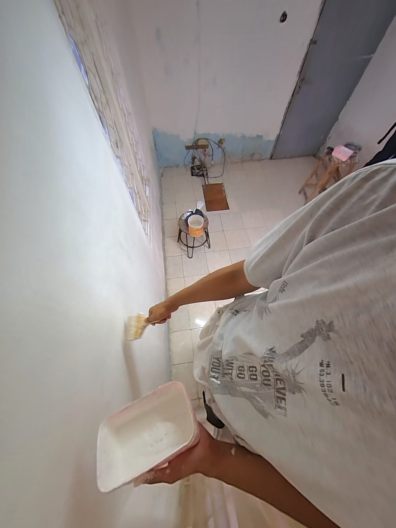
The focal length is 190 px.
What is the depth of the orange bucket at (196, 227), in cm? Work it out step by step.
Endpoints: (195, 214), (195, 237)
True span ≈ 22.8 cm
Span in the image = 237 − 214 = 23 px
Distance = focal length × true span ÷ span in the image = 190 × 22.8 ÷ 23 = 188.3 cm
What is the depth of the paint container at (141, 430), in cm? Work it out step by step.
Endpoints: (96, 465), (193, 411)
True span ≈ 22.7 cm
Span in the image = √((193 − 96)² + (465 − 411)²) = 111 px
Distance = focal length × true span ÷ span in the image = 190 × 22.7 ÷ 111 = 38.9 cm
